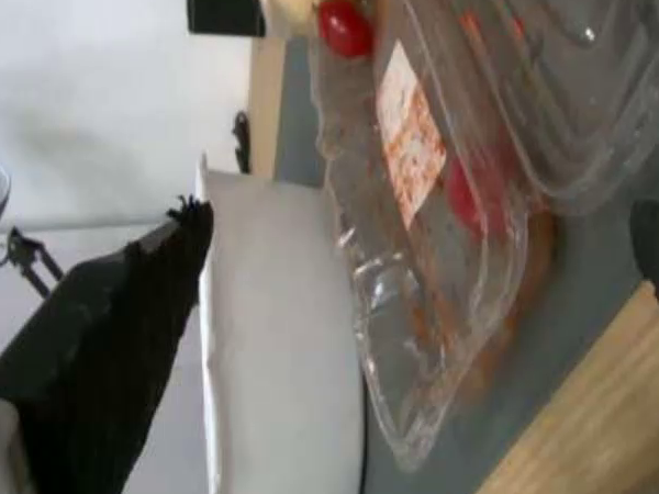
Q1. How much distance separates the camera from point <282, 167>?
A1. 61.3 cm

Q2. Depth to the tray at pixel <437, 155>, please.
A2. 21.3 cm

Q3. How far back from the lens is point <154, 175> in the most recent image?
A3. 100.4 cm

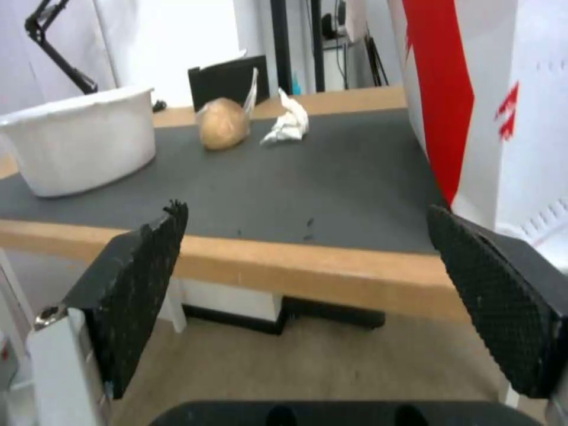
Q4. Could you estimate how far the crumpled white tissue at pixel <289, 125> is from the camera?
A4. 49.0 cm

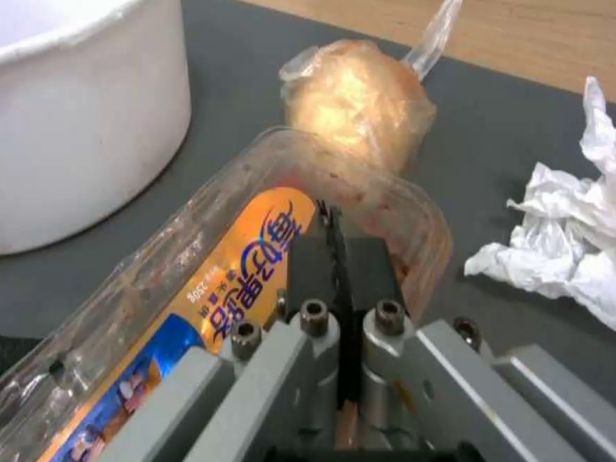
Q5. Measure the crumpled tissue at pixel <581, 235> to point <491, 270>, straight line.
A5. 4.5 cm

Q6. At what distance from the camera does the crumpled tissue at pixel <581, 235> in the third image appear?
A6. 16.2 cm

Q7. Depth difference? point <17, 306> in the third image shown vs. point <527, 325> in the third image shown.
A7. 2.8 cm

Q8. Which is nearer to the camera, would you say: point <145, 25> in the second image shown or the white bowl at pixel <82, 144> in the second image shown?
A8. The white bowl at pixel <82, 144> in the second image shown

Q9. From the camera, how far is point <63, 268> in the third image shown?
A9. 19.9 cm

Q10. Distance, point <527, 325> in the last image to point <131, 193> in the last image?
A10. 23.8 cm

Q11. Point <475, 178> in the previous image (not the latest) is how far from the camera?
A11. 18.6 cm

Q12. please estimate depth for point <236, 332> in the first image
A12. 30.6 cm

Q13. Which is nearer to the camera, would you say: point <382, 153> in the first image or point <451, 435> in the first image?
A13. Point <451, 435> in the first image

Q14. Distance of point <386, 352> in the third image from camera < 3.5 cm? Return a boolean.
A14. False

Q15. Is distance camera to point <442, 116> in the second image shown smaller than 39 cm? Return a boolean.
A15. True

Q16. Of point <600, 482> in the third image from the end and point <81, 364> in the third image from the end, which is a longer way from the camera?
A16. Point <600, 482> in the third image from the end

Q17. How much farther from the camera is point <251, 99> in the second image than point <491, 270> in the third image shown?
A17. 46.0 cm

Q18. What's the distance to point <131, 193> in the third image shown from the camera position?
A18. 22.8 cm

